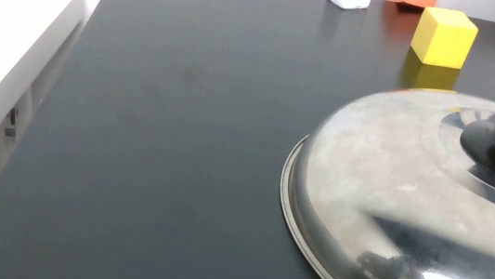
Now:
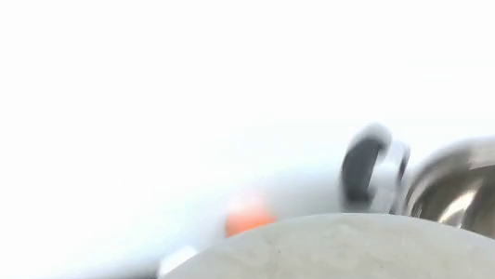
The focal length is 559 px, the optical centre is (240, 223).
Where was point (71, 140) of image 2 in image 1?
out of view
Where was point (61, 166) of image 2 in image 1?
out of view
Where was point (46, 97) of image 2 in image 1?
out of view
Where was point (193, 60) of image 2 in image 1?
out of view
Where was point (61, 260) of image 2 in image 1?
out of view
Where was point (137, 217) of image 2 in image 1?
out of view
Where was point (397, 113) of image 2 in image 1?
out of view
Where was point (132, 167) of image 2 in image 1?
out of view
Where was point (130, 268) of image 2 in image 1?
out of view
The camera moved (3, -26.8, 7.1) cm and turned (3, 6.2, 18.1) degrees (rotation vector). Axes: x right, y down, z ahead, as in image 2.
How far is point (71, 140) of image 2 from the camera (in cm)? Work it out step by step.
Same point in image 1: out of view, so can't triangulate
Depth by eye ≈ 45.7 cm
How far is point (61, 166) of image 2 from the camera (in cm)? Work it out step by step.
Same point in image 1: out of view, so can't triangulate
Depth by eye ≈ 46.8 cm
